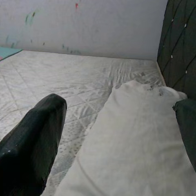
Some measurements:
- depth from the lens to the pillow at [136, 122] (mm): 446
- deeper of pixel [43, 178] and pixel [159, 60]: pixel [159, 60]
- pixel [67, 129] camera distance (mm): 663
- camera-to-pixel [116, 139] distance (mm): 409
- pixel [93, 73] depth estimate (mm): 1127
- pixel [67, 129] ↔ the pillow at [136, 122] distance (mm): 315
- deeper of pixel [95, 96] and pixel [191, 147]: pixel [95, 96]
